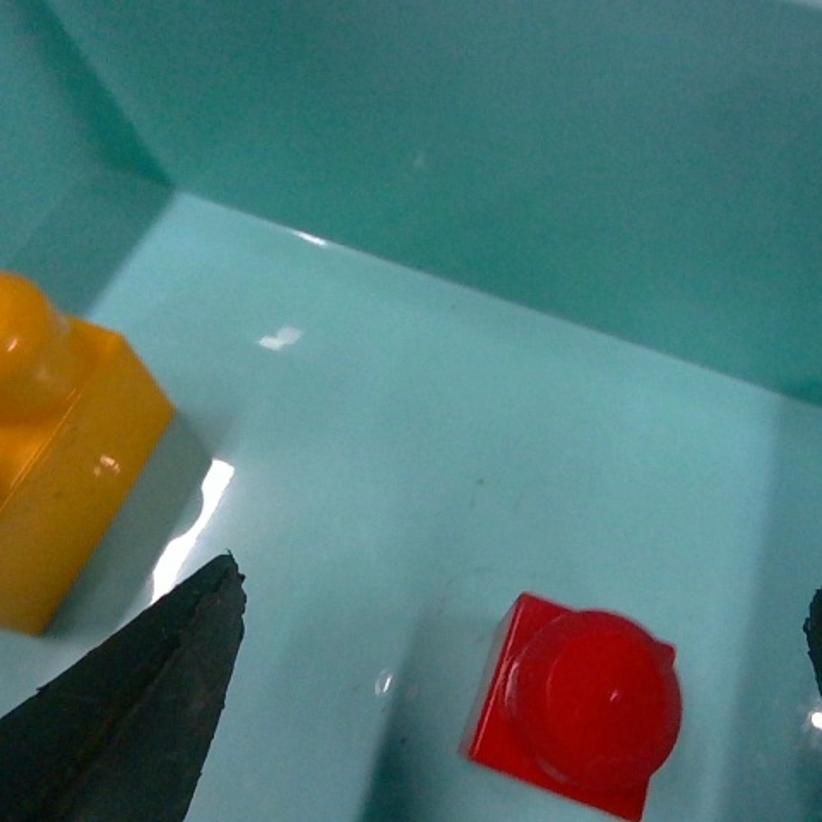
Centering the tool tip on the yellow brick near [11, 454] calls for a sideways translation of 9.6 cm to the left.
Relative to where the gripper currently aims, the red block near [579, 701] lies 0.9 cm to the right and 1.8 cm down.
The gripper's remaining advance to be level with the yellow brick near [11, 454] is 3.4 cm.
